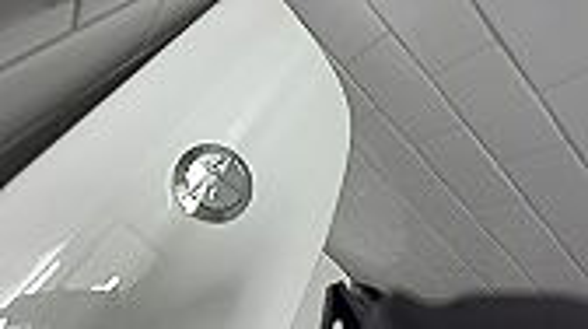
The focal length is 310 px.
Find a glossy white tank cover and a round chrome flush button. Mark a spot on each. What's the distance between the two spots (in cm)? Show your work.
Glossy white tank cover: at (141, 267), depth ≈ 18.5 cm
Round chrome flush button: at (211, 176), depth ≈ 22.4 cm
Offset in the image plane ≈ 6.2 cm
Depth offset = 22.4 - 18.5 = 3.9 cm
Total distance = √(offset in the image plane² + depth offset²) = √(6.2² + 3.9²) = 7.3 cm
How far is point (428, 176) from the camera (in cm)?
47.4
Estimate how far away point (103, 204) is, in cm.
18.3
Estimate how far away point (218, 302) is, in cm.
20.2
